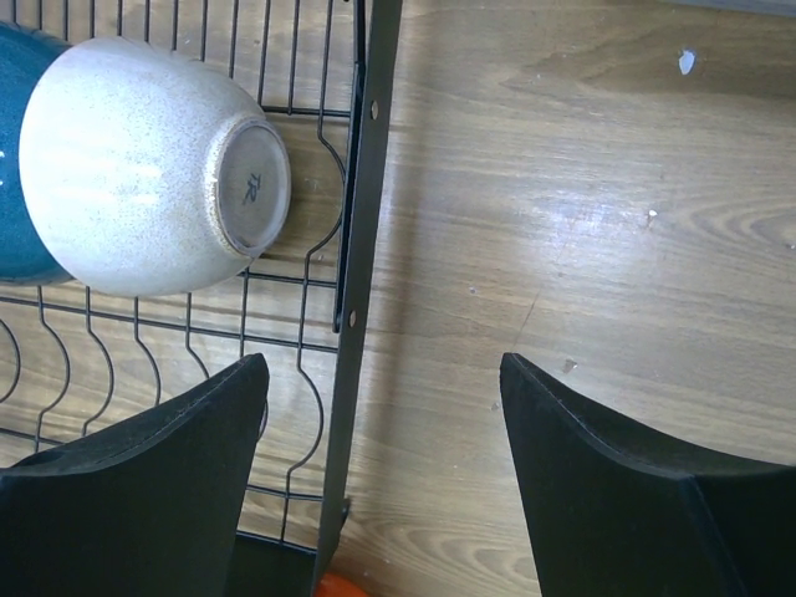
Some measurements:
Query: To end up at the dish rack at (314, 59), should the speckled off-white bowl at (156, 171) be nudged left or right?
Result: Right.
Query: Going by the photo, to move the speckled off-white bowl at (156, 171) to where the dark blue bowl at (29, 50) is, would you go right or left?
Result: Left.
Query: If someone slid the speckled off-white bowl at (156, 171) over to the dark blue bowl at (29, 50), would it travel up or down in the frame?
Result: Up.
Query: Is the speckled off-white bowl at (156, 171) a place that the dish rack at (314, 59) reaches by moving closer to the camera or farther from the camera?
Result: Closer.
Query: Would advancing the gripper 0.3 m along its pointing direction carry the fingertips beyond the point level with the dark blue bowl at (29, 50)?
Result: Yes.
